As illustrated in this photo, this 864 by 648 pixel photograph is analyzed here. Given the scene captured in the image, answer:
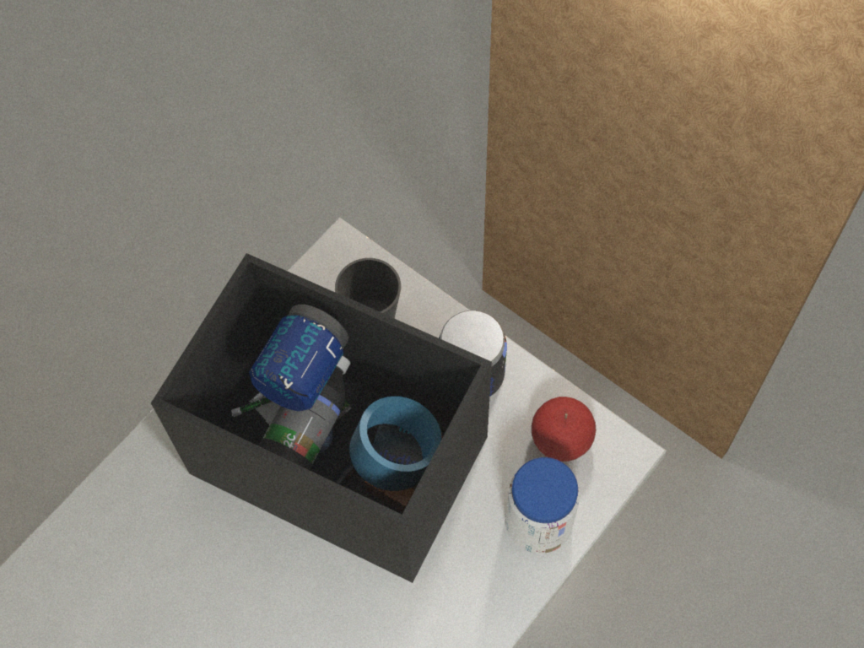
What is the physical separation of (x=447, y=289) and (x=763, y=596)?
79.2 cm

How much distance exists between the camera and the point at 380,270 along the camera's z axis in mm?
1609

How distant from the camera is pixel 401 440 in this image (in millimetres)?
1478

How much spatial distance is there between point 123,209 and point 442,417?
1.223 metres

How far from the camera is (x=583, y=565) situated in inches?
88.38

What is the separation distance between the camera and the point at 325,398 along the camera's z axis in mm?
1454

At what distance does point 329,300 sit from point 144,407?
3.468 ft

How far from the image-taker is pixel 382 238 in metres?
2.536

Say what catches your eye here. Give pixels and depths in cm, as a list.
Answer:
- jar [299, 358]: 138.9 cm
- cup [370, 284]: 163.8 cm

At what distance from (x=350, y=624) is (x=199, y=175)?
4.399 feet

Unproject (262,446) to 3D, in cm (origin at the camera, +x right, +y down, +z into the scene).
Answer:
(-18.6, 13.5, 144.1)

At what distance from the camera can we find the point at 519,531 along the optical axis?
147.0cm

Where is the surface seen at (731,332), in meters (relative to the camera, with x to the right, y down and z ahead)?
(0.449, 0.013, 1.969)

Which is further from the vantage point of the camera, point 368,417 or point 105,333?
point 105,333

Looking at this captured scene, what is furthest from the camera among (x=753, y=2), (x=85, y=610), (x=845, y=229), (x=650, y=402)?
(x=845, y=229)

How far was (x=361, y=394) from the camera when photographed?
160.8 centimetres

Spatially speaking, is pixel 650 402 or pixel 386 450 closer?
pixel 386 450

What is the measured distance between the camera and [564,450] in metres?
1.518
